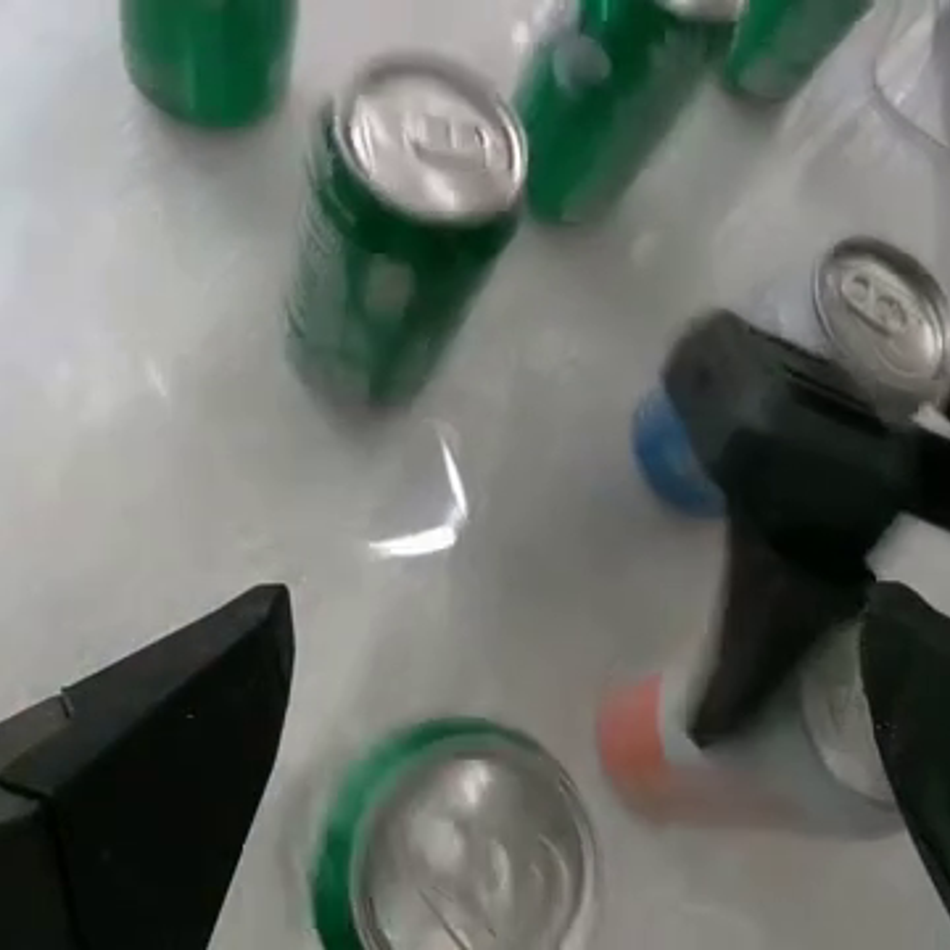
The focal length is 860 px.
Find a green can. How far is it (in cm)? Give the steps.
Location: (457, 843)
Edges: (320, 833), (592, 833)
Size in the image = 592 - 320 = 272 px
Physical size ≈ 6.0 cm
Distance = focal length · physical size / size in the image = 860 · 6.0 / 272 = 19.0 cm
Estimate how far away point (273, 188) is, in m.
0.36
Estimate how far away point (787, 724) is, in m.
0.21
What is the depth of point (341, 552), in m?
0.32
